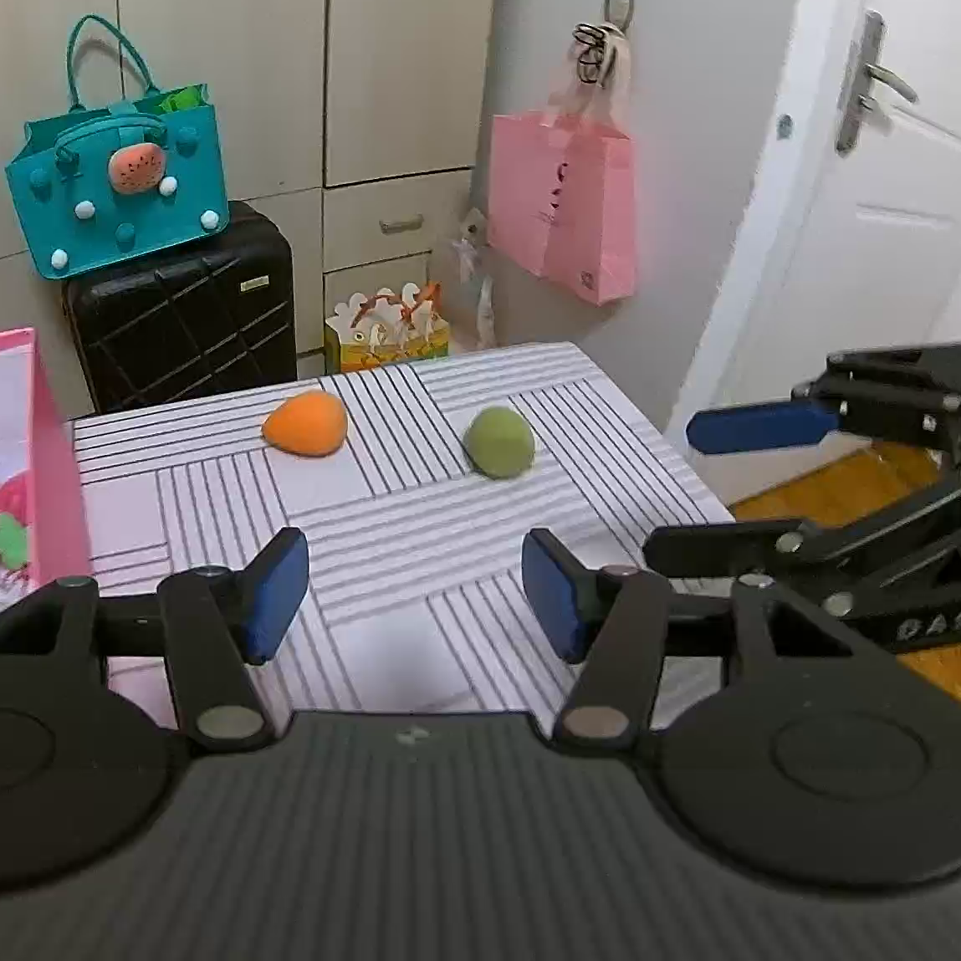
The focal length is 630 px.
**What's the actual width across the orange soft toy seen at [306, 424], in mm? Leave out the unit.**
54

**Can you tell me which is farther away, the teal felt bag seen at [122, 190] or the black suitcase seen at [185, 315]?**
black suitcase

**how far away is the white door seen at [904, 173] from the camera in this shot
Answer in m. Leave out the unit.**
0.773

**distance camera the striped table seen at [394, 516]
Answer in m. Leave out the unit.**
0.363

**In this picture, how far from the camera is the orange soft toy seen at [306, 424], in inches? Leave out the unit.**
15.0

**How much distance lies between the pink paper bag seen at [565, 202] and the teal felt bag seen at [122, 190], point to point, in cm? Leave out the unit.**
66.0

